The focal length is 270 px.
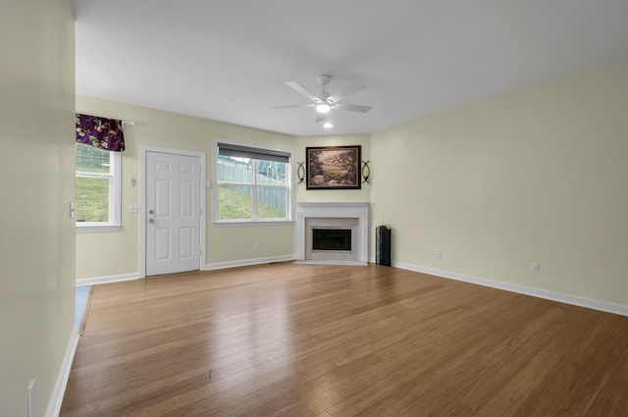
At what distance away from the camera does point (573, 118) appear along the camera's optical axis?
3.27 metres

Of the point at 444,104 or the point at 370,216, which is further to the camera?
the point at 370,216

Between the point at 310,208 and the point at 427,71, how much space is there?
3428 mm

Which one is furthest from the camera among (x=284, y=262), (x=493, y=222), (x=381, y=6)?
(x=284, y=262)

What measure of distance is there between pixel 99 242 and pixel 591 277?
6339 mm

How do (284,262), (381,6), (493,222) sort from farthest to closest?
(284,262) > (493,222) > (381,6)

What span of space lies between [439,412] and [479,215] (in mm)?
3323

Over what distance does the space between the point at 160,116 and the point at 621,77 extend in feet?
19.7

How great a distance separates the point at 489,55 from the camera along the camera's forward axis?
2.85m

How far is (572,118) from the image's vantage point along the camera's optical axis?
3.28m

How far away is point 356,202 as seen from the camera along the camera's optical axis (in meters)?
5.79

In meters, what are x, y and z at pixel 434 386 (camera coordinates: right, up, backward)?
(0.76, -1.12, -1.73)

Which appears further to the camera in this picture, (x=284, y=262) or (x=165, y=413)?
(x=284, y=262)

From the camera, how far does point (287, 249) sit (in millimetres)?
5910

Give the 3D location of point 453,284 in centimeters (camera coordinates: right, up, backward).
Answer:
(208, -113, -409)

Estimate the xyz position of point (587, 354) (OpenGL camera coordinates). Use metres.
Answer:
(2.11, -1.13, -2.12)

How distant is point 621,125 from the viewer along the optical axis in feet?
9.70

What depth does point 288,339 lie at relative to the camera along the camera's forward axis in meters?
2.32

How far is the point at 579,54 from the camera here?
284 centimetres

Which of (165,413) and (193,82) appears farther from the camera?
(193,82)

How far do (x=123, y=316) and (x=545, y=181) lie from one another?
5.14 metres

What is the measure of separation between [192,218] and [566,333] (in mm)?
5029

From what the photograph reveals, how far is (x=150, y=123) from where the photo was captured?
4355 mm
